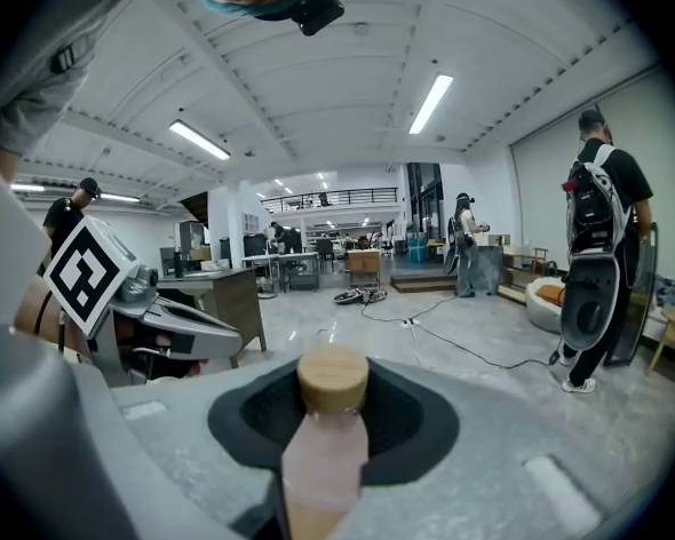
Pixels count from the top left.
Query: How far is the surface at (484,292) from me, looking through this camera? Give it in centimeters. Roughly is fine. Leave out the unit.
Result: 249
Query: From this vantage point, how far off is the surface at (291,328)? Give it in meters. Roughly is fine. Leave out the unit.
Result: 1.89
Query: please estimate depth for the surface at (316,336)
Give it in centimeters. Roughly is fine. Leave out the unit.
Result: 170
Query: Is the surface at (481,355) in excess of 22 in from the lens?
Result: yes
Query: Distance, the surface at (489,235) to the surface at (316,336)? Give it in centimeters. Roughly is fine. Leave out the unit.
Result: 379
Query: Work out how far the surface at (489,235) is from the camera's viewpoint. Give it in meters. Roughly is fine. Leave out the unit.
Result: 2.86
